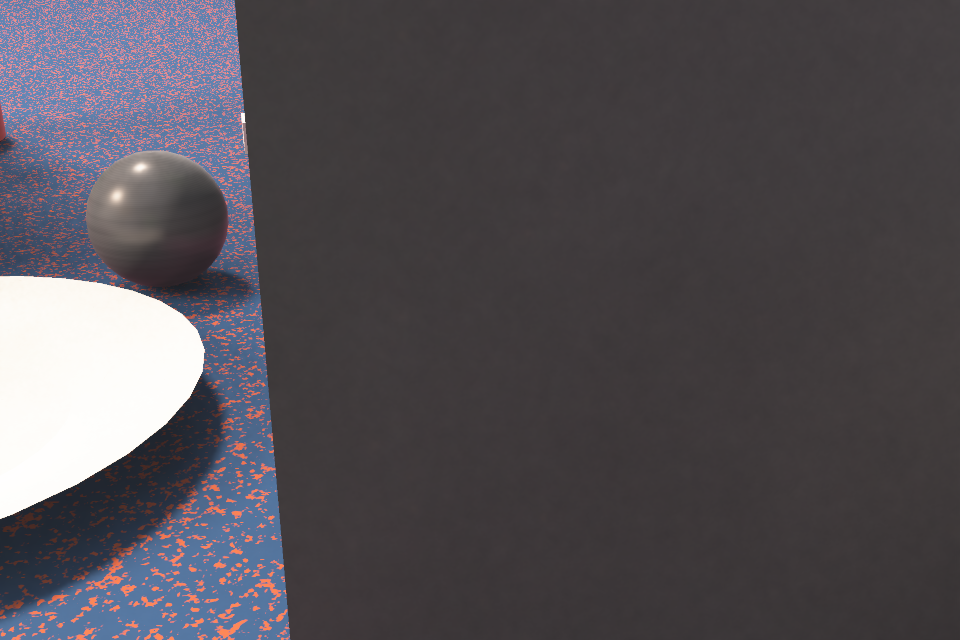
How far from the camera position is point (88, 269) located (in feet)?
1.268

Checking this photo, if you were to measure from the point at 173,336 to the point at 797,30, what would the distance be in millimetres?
206

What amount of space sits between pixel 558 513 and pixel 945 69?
9.0 cm

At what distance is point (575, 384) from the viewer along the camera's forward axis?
0.157 metres

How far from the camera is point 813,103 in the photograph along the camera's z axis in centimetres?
14.3

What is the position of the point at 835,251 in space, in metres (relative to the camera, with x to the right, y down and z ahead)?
(0.054, -0.010, 0.152)

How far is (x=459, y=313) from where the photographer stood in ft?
0.496

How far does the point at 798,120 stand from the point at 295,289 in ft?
0.254

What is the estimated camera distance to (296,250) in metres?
0.146

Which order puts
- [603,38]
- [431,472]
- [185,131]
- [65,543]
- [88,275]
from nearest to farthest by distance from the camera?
[603,38]
[431,472]
[65,543]
[88,275]
[185,131]

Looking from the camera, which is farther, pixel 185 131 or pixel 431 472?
pixel 185 131

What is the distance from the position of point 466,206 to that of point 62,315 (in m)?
0.212

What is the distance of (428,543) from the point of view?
167 millimetres

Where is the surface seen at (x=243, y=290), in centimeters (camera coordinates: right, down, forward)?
(-8.7, -1.1, 36.6)

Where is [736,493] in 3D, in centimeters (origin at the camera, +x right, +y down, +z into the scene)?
(4.3, 2.9, 16.8)

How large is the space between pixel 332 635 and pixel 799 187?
10.7 cm

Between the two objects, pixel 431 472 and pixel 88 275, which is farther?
pixel 88 275

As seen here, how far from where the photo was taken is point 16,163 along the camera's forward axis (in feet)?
1.781

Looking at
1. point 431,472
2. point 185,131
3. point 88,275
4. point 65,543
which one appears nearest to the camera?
point 431,472

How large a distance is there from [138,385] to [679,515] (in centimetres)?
16.0

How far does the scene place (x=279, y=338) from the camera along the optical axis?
15.1 cm

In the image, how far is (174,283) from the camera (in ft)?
1.182
